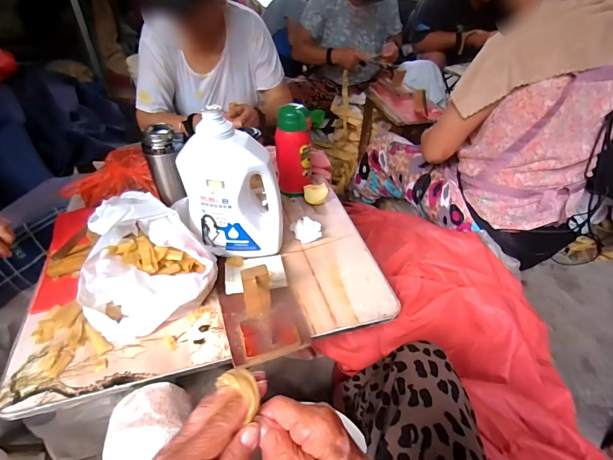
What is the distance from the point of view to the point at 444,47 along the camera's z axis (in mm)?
1709

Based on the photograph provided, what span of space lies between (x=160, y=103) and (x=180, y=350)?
0.824m

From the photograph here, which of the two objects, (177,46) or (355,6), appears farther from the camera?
(355,6)

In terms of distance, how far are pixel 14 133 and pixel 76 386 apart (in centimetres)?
131.5

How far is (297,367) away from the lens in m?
1.009

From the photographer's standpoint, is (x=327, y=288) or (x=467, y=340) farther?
(x=467, y=340)

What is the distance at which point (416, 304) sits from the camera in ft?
2.516

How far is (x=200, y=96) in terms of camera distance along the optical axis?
1.083 m

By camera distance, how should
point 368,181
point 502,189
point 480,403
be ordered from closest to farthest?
1. point 480,403
2. point 502,189
3. point 368,181

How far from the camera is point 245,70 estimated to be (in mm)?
1117

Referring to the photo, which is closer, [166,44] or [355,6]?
[166,44]

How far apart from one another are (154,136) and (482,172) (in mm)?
747

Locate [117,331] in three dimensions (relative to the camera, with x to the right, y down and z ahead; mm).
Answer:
(-286, 154, 527)

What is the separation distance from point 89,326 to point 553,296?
1.356 m

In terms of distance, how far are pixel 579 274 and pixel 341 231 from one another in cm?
104.6

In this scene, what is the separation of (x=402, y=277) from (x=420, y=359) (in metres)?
0.297

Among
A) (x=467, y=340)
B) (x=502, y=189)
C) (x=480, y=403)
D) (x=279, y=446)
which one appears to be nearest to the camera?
(x=279, y=446)

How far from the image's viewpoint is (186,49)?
1.003 meters

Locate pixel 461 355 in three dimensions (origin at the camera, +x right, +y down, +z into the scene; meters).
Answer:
(0.330, 0.266, 0.739)

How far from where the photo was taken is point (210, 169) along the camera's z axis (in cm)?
53.1

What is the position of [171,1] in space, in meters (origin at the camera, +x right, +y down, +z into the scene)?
(-0.353, -0.598, 0.912)

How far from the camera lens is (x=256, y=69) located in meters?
1.123

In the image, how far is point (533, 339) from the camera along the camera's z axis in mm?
760
